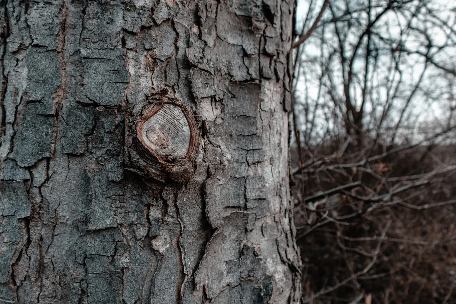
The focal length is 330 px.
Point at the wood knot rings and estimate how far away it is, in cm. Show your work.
Position in the image: (162, 139)
Edges: (152, 99), (172, 178)
Apparent span = sqrt((172 - 152)^2 + (178 - 99)^2) = 81 px
Real span: about 10.0 cm
Depth = focal length * real span / apparent span = 330 * 10.0 / 81 = 40.7 cm
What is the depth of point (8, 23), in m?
0.42
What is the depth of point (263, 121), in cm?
51.9
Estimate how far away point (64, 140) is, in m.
0.41
